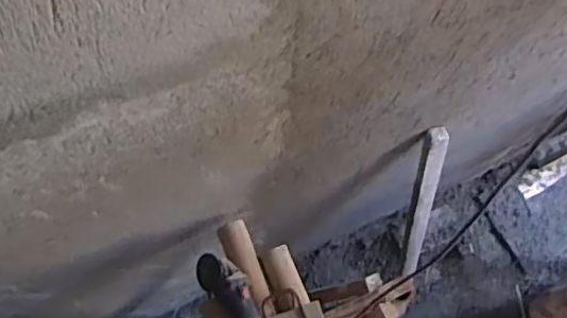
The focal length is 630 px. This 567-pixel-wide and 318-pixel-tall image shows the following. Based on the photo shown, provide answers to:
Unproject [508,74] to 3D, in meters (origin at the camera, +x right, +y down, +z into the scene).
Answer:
(0.528, -0.198, 1.489)

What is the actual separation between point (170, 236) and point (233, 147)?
1.576 ft

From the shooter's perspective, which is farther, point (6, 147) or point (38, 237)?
point (38, 237)

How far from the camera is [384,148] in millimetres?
1597

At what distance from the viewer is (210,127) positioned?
1.004m

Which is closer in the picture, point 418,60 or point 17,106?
point 17,106

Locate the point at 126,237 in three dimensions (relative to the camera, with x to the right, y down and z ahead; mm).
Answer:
(-349, 177, 1407)

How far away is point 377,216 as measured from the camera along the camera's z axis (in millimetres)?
2845

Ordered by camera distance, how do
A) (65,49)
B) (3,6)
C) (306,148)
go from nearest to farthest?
(3,6) < (65,49) < (306,148)

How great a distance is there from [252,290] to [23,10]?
3.341 feet

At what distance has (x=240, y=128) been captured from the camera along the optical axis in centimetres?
107.0

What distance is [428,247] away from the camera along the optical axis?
9.463 feet

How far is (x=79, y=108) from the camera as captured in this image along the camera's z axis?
0.784 metres

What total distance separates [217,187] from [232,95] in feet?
1.388

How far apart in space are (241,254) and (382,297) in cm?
35.7

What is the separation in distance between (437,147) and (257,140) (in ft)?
2.194

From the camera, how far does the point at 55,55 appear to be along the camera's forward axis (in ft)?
2.175

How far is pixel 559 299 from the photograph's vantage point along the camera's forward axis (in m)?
2.454

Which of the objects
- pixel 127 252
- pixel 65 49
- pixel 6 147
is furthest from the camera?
pixel 127 252

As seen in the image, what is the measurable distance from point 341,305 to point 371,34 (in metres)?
0.838

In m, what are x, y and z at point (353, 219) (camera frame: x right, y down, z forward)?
(0.315, 0.277, 2.856)

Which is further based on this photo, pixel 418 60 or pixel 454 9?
pixel 418 60

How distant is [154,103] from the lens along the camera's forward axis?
0.848 m
